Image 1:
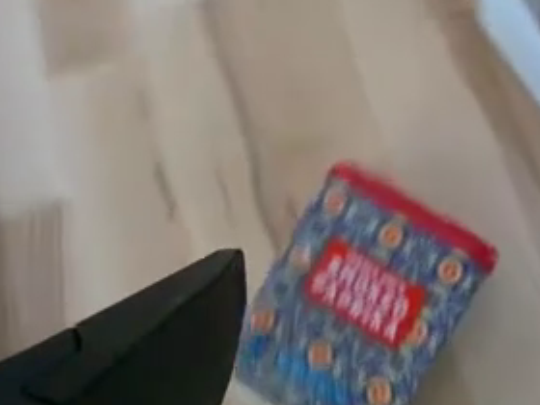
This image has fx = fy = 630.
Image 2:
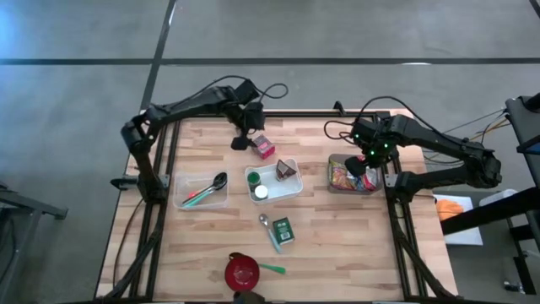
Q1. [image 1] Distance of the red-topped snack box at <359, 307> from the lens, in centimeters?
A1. Depth: 20.4 cm.

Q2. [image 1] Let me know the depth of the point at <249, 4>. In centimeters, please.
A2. Close to 27.9 cm.

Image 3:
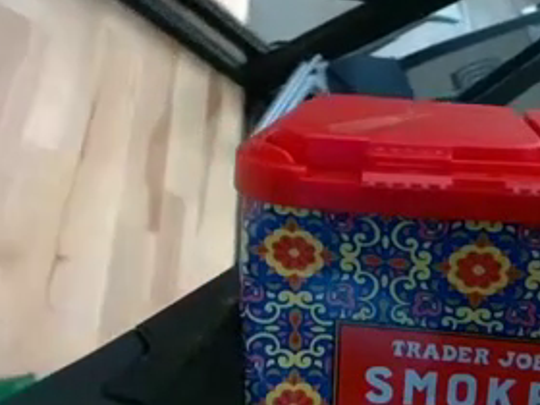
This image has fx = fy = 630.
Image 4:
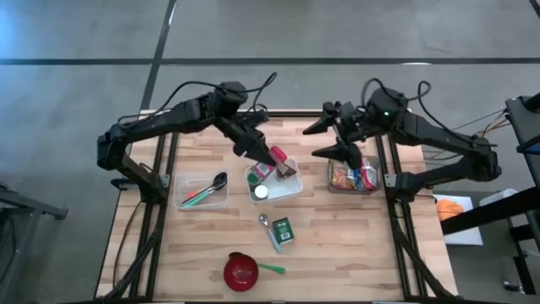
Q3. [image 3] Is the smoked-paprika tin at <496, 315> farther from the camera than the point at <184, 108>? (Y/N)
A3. N

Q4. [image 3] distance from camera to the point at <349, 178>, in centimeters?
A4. Depth: 6.9 cm.

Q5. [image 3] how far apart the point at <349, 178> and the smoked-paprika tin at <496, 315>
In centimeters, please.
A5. 2.3 cm

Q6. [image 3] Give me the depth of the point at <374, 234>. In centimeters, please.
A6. Roughly 7.0 cm.

